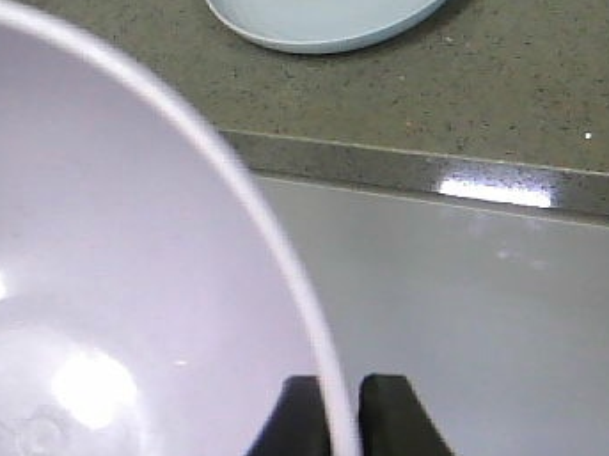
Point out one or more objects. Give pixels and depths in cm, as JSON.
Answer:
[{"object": "bowl", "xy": [15, 357], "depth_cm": 17.2}]

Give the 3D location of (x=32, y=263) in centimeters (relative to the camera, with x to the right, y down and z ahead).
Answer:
(-5.1, 0.7, 17.0)

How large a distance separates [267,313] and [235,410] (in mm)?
21

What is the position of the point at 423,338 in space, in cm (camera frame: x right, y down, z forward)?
(11.0, 10.2, 80.6)

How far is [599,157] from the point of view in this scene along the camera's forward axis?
0.549m

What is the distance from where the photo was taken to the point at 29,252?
0.169 meters

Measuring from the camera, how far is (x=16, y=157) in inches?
6.16

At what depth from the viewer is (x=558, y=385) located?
792 millimetres

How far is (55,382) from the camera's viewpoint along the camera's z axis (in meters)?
0.171

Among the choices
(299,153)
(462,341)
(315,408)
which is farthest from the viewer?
(462,341)

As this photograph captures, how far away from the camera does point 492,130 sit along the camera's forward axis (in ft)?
1.918

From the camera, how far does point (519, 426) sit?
2.909 ft

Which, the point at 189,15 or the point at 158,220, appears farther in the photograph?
the point at 189,15

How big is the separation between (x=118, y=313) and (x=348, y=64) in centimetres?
51.2

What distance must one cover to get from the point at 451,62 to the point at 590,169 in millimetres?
141

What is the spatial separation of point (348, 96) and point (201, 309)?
493 mm

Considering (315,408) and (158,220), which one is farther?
(158,220)

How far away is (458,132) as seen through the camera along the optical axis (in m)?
0.591
